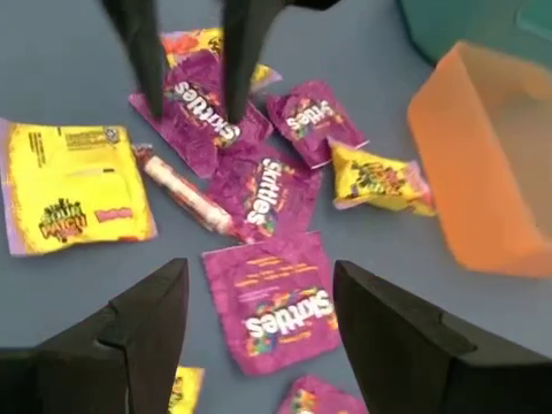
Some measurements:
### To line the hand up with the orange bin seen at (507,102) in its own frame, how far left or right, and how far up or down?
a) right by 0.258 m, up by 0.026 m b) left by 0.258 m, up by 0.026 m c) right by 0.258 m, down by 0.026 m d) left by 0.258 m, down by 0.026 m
a

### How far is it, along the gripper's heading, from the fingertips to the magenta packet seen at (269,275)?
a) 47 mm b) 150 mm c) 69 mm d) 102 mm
d

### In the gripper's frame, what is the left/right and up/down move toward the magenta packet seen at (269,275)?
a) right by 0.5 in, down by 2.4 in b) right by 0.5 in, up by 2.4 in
a

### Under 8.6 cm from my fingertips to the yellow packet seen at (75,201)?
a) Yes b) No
b

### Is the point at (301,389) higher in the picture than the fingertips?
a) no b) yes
a

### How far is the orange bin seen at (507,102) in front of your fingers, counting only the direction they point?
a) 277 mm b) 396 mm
a

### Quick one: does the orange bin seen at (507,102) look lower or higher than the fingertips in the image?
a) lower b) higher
b

